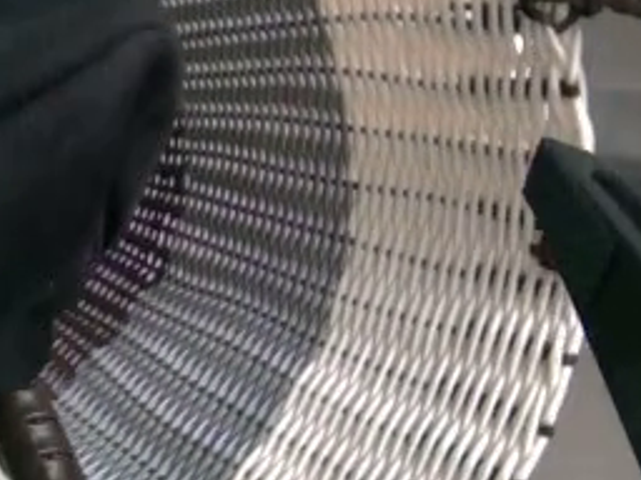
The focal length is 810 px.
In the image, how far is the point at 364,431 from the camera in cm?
48.2

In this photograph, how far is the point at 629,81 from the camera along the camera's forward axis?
1.163 metres

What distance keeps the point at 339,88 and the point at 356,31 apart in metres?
0.043

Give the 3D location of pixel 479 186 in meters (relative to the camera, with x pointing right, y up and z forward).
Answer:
(0.083, 0.030, 0.465)

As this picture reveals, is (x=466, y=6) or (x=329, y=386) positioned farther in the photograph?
(x=329, y=386)

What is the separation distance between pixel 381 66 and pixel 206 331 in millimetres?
214

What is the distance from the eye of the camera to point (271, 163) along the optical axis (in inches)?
21.65

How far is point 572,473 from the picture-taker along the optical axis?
1.162 m

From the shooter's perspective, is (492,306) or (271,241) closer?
(492,306)

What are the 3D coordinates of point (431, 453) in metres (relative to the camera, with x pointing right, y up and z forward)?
(0.056, -0.112, 0.461)

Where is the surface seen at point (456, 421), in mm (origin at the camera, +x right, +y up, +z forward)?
(69, -95, 461)

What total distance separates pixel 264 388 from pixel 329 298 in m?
0.069

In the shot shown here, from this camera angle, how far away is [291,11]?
1.570 feet

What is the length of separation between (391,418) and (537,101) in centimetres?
18.9

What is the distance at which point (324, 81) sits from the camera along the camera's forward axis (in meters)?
0.497

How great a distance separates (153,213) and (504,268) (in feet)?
0.885

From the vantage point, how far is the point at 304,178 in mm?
538

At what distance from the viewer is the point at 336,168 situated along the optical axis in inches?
20.57

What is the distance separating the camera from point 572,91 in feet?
1.328

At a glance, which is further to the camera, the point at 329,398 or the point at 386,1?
the point at 329,398

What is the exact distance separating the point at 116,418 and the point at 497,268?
0.262m
